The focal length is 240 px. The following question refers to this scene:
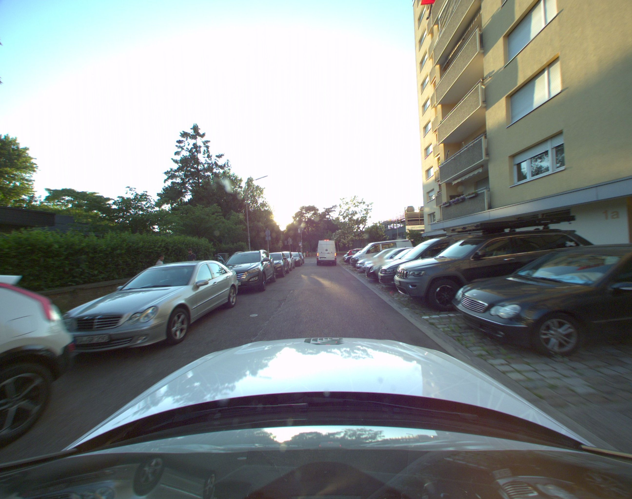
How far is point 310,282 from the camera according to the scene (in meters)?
11.4

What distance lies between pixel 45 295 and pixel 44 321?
304mm

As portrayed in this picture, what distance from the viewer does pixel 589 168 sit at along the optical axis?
7725 millimetres

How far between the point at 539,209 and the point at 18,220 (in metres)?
22.2

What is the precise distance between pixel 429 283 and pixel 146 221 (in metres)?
15.9

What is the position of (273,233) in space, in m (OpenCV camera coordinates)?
(-6.44, -2.04, 32.66)

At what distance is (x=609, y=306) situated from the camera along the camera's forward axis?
127 inches

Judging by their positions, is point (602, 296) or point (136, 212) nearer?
point (602, 296)

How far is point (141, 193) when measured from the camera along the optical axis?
1468 cm

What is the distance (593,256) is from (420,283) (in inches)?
117

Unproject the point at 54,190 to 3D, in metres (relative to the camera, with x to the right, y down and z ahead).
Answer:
(-44.84, -9.61, 39.96)

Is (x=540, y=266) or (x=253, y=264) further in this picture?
(x=253, y=264)

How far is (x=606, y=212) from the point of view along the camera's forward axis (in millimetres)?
7396

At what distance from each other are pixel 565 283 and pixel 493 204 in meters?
10.4

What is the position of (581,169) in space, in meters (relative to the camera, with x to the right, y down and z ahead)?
(8.79, -2.60, 7.95)

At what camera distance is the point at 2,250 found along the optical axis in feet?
19.3

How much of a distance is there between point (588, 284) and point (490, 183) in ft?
35.3

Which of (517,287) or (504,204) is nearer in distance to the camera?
(517,287)

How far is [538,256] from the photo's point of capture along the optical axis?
4.66m

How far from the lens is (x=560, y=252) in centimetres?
425

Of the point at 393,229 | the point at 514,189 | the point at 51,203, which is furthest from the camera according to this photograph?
the point at 393,229

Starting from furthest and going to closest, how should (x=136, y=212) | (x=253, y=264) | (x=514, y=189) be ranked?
(x=136, y=212), (x=514, y=189), (x=253, y=264)

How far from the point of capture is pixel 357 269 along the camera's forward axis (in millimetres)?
17762
